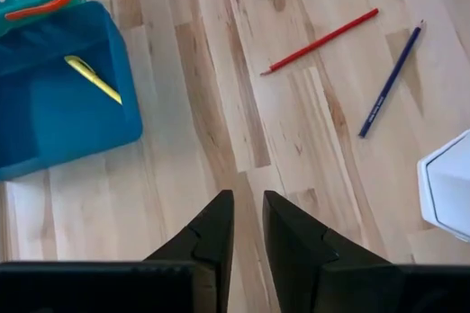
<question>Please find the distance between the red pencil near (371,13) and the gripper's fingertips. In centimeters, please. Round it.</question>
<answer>Around 39 centimeters to the red pencil near (371,13).</answer>
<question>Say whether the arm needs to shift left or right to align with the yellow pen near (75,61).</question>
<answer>Pretty sure it's left.</answer>
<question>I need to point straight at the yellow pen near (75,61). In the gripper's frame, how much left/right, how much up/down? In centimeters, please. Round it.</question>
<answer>The alignment correction needed for the yellow pen near (75,61) in the end effector's frame is 24 centimeters to the left and 4 centimeters up.</answer>
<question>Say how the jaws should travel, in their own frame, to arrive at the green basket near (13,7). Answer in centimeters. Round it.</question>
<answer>In the end effector's own frame, reaching the green basket near (13,7) takes a move of 27 centimeters to the left, 10 centimeters up and 29 centimeters forward.</answer>
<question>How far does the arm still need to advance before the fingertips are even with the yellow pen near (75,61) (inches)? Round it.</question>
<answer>Looks like 14 inches.</answer>
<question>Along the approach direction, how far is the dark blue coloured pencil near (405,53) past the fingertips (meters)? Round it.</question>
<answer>Approx. 0.30 meters.</answer>
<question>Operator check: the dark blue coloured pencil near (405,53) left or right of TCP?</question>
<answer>Right, I think.</answer>
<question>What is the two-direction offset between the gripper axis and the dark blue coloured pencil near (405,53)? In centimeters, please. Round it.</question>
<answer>Shift 22 centimeters to the right and 5 centimeters up.</answer>
